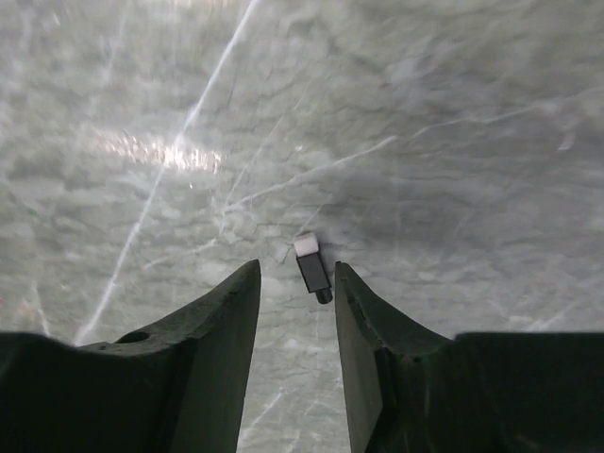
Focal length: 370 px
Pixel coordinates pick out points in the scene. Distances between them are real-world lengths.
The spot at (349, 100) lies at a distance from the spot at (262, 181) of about 5.7 cm.
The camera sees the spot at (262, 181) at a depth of 18.4 cm.
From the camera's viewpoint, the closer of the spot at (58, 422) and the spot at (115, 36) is the spot at (58, 422).
